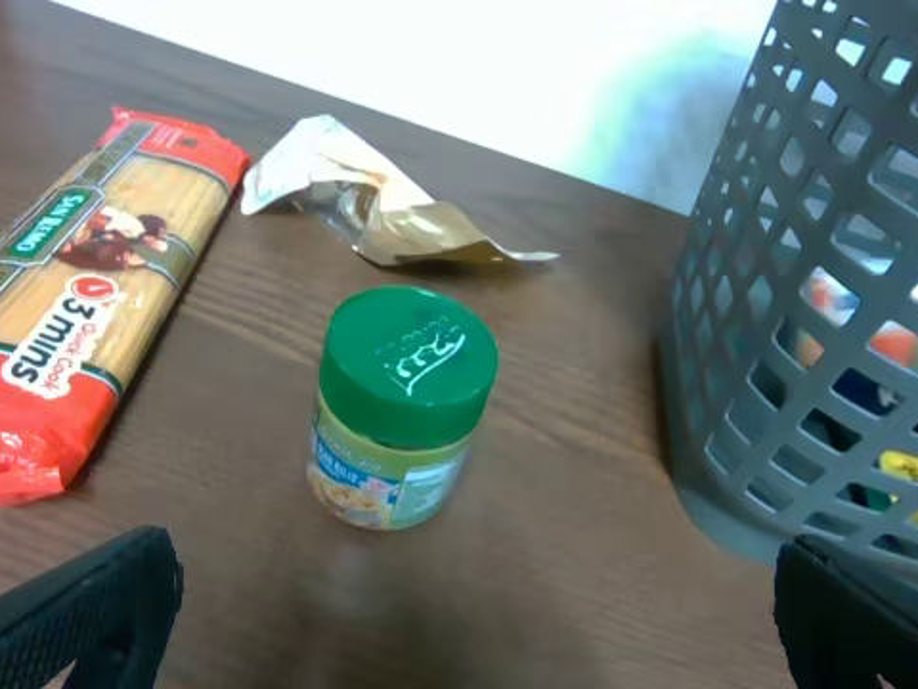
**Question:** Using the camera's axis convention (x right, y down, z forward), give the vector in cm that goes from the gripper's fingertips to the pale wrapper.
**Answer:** (-10.0, -14.6, 31.0)

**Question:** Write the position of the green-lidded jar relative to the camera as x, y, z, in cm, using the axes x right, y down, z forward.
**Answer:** (-2.4, 0.2, 22.7)

